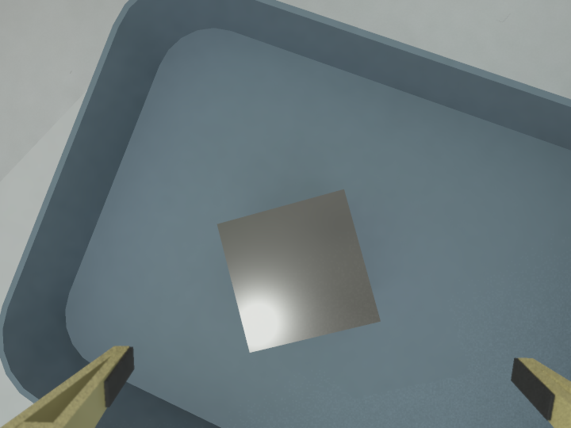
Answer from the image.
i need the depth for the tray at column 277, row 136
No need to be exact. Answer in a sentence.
The tray at column 277, row 136 is at a depth of 23 centimetres.

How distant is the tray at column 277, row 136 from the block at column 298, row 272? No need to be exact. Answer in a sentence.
The estimated distance from the tray at column 277, row 136 to the block at column 298, row 272 is 9 centimetres.

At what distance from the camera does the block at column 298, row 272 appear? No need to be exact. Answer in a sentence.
Measured from the camera, the block at column 298, row 272 is 17 centimetres away.

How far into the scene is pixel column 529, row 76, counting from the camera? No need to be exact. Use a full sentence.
The camera's distance to pixel column 529, row 76 comes out to 22 centimetres.

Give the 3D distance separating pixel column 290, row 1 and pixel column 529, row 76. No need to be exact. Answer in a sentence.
As the crow flies, pixel column 290, row 1 to pixel column 529, row 76 is 14 centimetres.

